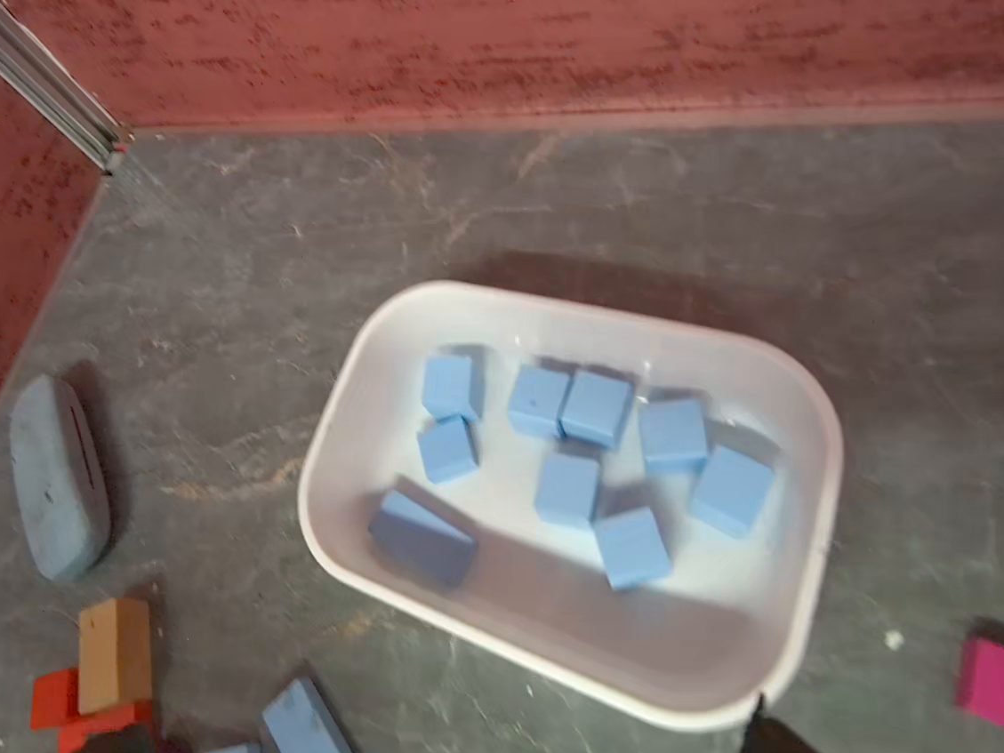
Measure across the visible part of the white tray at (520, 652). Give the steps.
Physical size ≈ 24.6 cm
Opposite edges: (326, 402), (824, 574)
Size in the image = √((824 − 326)² + (574 − 402)²) = 527 px
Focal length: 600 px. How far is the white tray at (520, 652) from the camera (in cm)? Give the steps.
Distance from the camera = focal length × physical size ÷ size in the image = 600 × 24.6 ÷ 527 = 28.0 cm
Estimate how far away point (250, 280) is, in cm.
48.3
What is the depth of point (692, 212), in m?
0.378
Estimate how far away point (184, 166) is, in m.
0.561
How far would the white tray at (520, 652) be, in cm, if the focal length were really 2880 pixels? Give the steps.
Distance from the camera = focal length × physical size ÷ size in the image = 2880 × 24.6 ÷ 527 = 134.4 cm
